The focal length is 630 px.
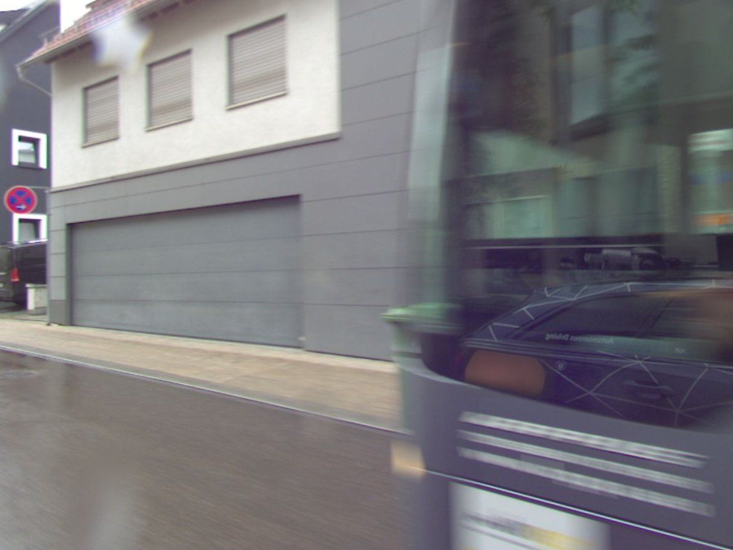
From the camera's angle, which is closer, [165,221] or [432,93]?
[432,93]

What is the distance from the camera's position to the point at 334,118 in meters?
9.14

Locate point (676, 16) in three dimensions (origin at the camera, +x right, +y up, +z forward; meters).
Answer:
(0.87, 0.70, 1.72)

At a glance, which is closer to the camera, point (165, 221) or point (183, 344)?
point (183, 344)

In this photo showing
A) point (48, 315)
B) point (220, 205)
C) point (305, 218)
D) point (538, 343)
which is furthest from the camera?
point (48, 315)

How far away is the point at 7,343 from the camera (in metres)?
11.8

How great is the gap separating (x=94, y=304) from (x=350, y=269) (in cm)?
701

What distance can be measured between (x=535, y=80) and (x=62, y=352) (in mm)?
10550

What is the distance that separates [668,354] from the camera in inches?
252

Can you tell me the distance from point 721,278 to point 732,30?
0.69 meters

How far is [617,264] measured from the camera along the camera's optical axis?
262 inches

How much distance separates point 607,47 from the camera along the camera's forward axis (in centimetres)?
181

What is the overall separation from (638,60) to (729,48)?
265mm

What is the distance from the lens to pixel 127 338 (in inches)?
475

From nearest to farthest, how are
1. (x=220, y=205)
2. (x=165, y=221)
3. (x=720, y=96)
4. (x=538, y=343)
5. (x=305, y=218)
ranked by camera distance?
(x=720, y=96)
(x=538, y=343)
(x=305, y=218)
(x=220, y=205)
(x=165, y=221)

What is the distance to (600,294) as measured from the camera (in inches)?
259

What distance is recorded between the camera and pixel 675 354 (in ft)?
20.6

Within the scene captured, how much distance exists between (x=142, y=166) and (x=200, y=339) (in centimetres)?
351

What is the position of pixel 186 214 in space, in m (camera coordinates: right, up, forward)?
(-3.22, 1.08, 11.38)

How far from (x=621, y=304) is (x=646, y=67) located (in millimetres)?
4607

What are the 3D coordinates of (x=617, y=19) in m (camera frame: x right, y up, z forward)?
(0.73, 0.72, 1.79)

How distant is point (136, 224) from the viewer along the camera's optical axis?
1240 centimetres

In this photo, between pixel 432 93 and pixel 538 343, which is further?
pixel 538 343
